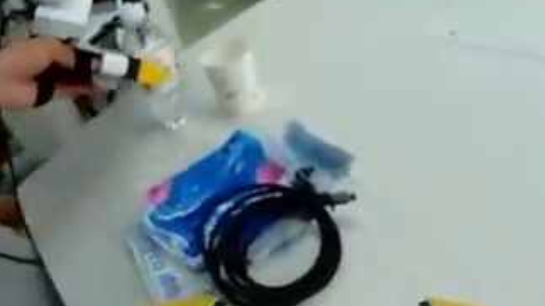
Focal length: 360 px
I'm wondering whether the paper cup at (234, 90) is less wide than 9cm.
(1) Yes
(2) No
(1) Yes

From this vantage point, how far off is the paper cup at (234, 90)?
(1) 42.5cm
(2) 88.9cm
(1) 42.5cm

